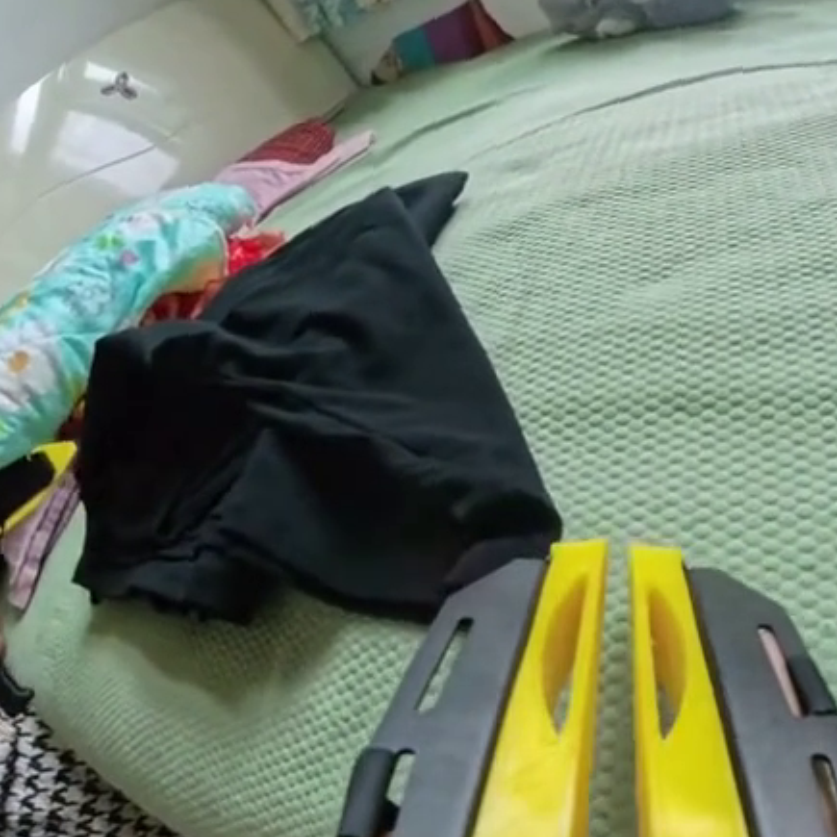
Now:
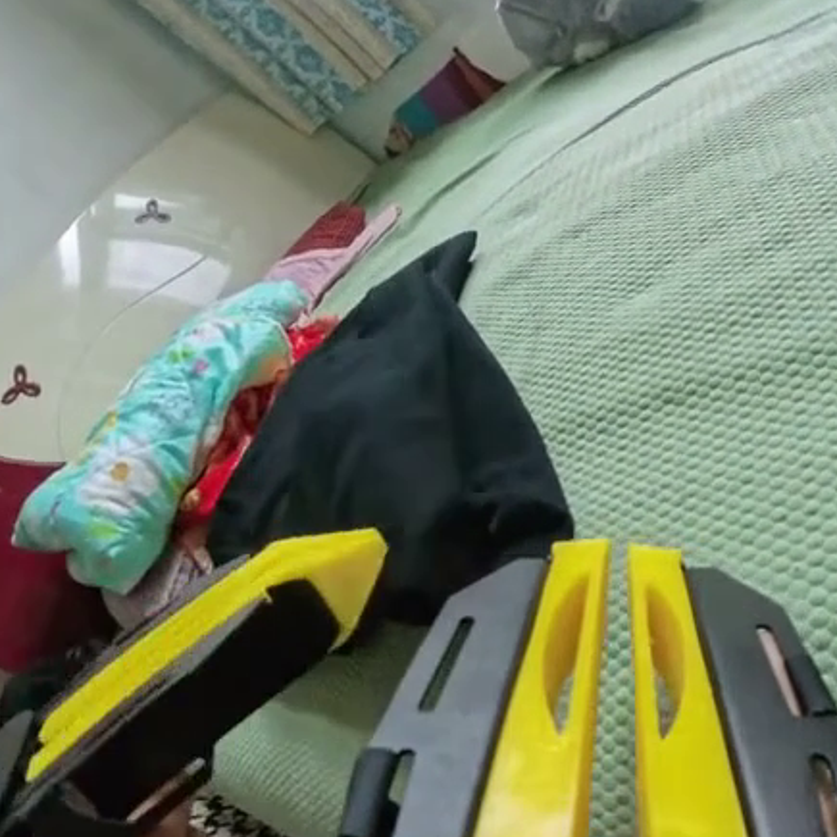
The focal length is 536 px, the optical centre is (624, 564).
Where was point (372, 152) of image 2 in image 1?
[356, 75]
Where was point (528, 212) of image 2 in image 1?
[527, 169]
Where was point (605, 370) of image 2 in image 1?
[607, 357]
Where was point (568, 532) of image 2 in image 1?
[557, 531]
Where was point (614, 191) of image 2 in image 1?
[633, 170]
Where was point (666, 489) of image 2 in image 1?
[673, 507]
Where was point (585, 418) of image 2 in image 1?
[577, 405]
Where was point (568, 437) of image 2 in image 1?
[554, 423]
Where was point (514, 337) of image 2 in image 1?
[498, 297]
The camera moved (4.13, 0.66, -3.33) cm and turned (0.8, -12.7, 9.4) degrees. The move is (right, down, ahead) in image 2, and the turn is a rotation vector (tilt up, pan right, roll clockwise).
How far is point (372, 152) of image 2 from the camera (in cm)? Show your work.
Match in image 1: (356, 75)
Lens distortion: too large to triangulate
Depth by eye ≈ 129.5 cm
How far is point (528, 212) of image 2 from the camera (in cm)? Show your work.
Match in image 1: (527, 169)
Lens distortion: too large to triangulate
Depth by eye ≈ 45.2 cm
